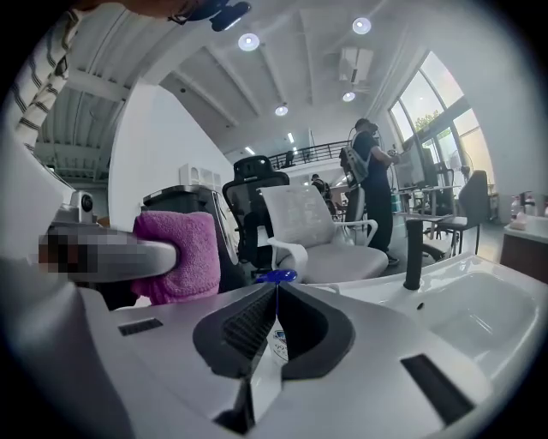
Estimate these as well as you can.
Tell me the distance between the camera and the spot at (197, 171).
[A] 0.53 m
[B] 4.37 m
[C] 2.16 m
[D] 1.07 m
-> C
Tell me the distance between the camera and the spot at (193, 250).
[A] 0.06 m
[B] 0.09 m
[C] 0.04 m
-> B
Tell me the distance between the camera and the spot at (237, 129).
[A] 3.11 m
[B] 5.08 m
-> B
